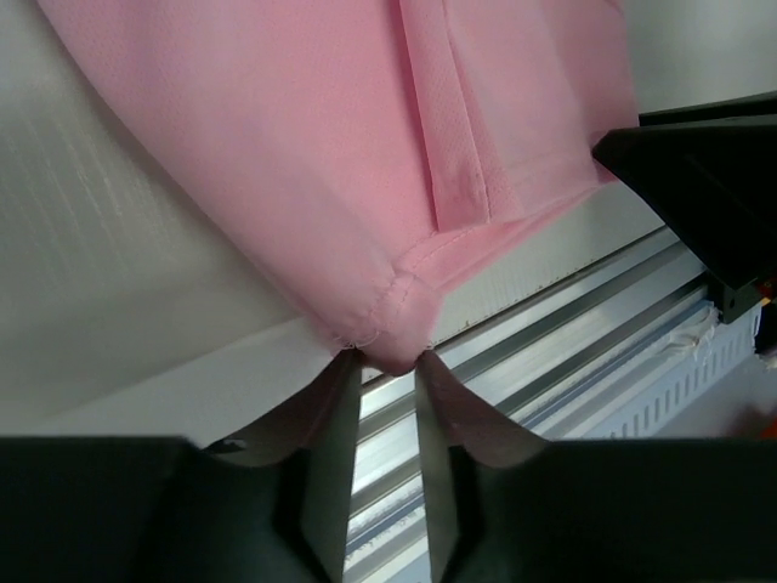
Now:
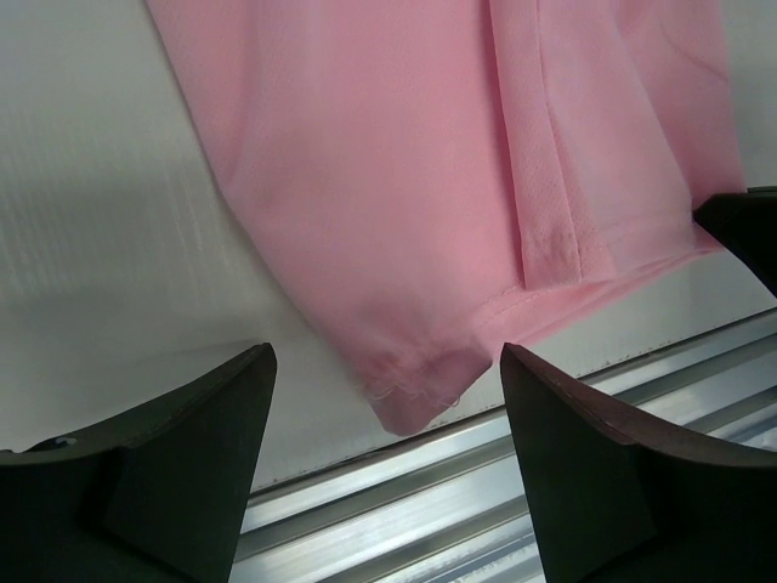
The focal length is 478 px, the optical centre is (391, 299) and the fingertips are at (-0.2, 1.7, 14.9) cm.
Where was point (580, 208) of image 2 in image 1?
[487, 146]
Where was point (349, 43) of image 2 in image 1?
out of view
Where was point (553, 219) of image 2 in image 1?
[459, 159]
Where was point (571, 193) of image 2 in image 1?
[476, 131]
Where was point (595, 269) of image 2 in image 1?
[503, 209]
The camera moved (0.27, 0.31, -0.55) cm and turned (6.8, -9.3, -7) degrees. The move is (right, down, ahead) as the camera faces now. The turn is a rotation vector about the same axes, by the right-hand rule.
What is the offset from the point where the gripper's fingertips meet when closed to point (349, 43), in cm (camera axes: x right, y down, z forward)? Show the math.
Same point in image 1: out of view, so can't triangulate
Depth by eye ~ 14.7 cm
Right of the camera = (x - centre x) * depth / focal length = (349 - 391) * 14.7 / 478 = -1.3 cm
Down from the camera = (y - centre y) * depth / focal length = (43 - 299) * 14.7 / 478 = -7.9 cm
Offset = (right, down, depth) - fingertips = (-1.3, -7.9, 14.7) - (-0.2, 1.7, 14.9) = (-1.1, -9.6, -0.2) cm
Would the fingertips close on that exact spot? no
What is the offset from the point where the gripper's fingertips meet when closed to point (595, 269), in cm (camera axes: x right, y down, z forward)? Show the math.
Same point in image 1: (503, 209)
Lens distortion: too large to triangulate
Depth by eye ~ 18.1 cm
Right of the camera = (x - centre x) * depth / focal length = (595 - 391) * 18.1 / 478 = 7.7 cm
Down from the camera = (y - centre y) * depth / focal length = (269 - 299) * 18.1 / 478 = -1.1 cm
Offset = (right, down, depth) - fingertips = (7.7, -1.1, 18.1) - (-0.2, 1.7, 14.9) = (7.9, -2.8, 3.2) cm
Would the fingertips close on that exact spot? no
